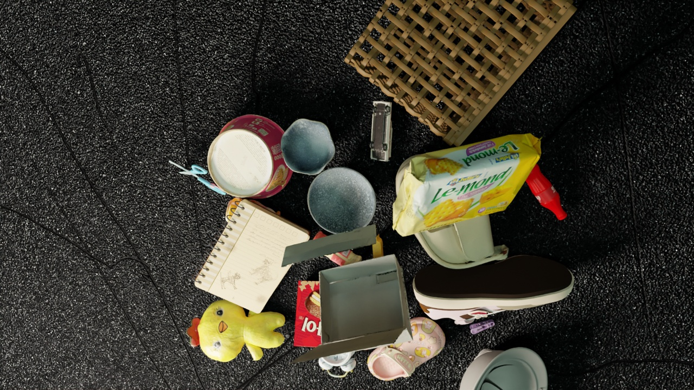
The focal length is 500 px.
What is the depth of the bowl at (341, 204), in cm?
99.0
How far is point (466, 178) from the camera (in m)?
0.78
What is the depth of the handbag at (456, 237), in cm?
92.3
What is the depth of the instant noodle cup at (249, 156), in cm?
100.5
